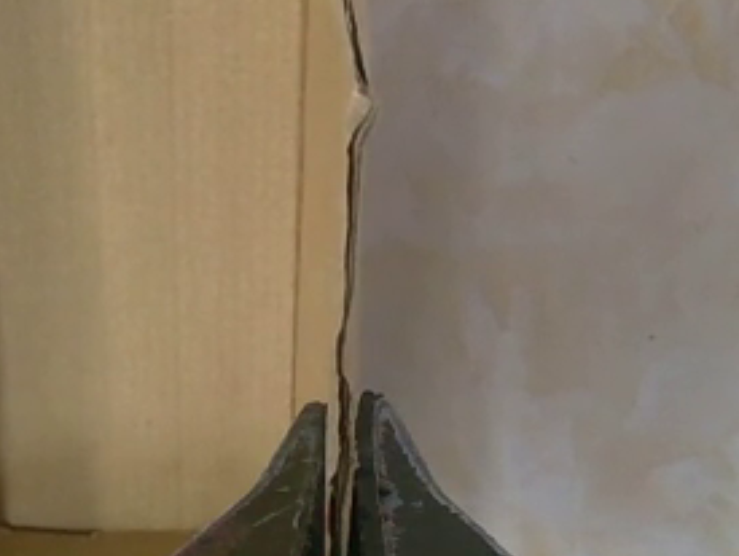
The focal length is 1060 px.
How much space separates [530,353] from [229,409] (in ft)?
0.27

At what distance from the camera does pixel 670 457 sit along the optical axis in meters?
0.25

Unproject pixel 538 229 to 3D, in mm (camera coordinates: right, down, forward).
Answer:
(42, -12, 259)

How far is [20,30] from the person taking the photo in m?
0.24

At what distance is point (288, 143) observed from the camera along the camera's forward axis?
0.26m

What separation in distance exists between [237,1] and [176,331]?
8.7 cm

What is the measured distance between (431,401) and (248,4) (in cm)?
11.2

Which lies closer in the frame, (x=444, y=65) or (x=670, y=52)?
(x=670, y=52)

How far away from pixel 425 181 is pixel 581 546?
101 mm

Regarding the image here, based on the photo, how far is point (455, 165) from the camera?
268 millimetres

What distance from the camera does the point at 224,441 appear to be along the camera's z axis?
288mm

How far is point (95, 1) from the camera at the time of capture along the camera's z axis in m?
0.24

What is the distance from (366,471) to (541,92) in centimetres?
16.2

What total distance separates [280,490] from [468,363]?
171mm

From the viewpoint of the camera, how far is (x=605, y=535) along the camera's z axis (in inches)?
10.22

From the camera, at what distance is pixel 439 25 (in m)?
0.27

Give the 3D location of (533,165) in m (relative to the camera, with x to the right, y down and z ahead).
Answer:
(0.040, -0.028, 0.258)

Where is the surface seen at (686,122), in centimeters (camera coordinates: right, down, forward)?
(7.2, -3.5, 23.8)

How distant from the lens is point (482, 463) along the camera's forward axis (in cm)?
27.5
